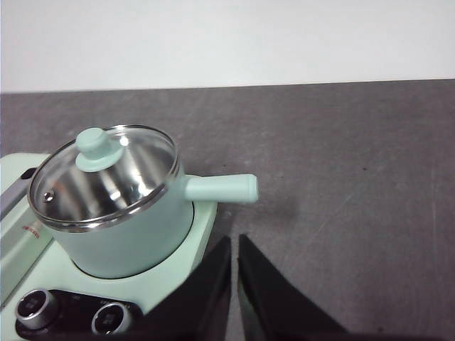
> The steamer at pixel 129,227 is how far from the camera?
303 mm
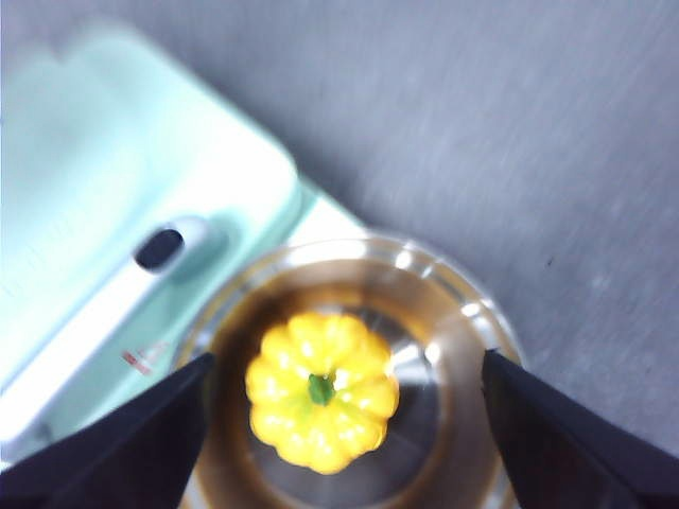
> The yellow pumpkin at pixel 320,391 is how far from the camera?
230 mm
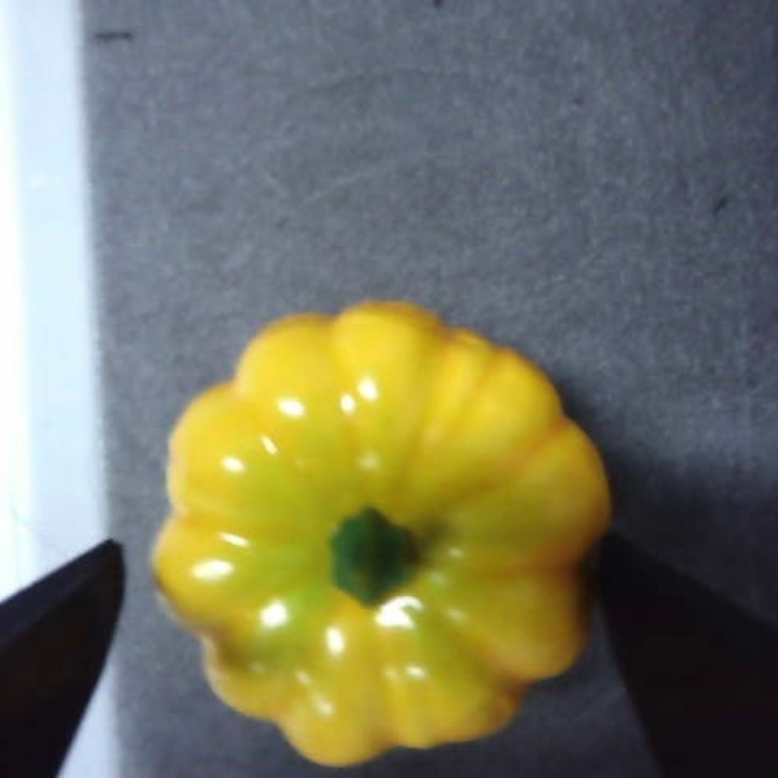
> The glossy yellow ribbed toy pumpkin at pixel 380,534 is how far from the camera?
106 mm
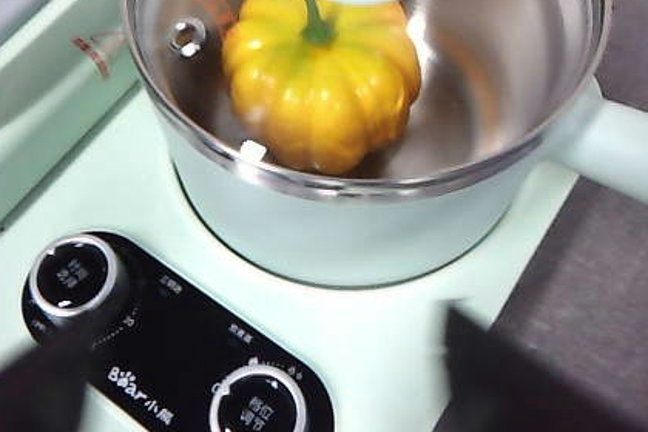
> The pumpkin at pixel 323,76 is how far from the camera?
264 mm
